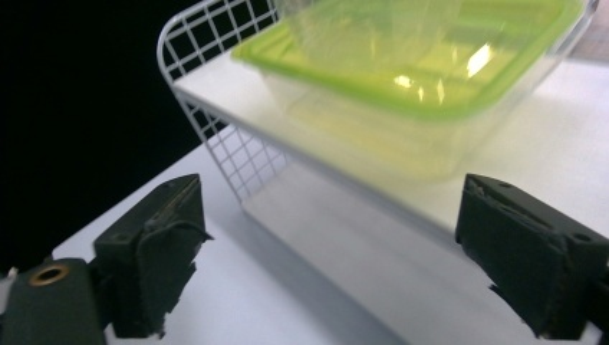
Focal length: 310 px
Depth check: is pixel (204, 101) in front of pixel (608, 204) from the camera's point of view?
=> no
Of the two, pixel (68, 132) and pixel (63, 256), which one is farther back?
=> Pixel (68, 132) lies farther out.
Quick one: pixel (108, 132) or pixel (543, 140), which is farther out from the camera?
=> I think pixel (108, 132).
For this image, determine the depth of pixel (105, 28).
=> The depth is 93.6 cm.
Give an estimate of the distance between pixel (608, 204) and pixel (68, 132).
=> About 125.1 cm.
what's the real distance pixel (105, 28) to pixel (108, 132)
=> approx 33.9 cm
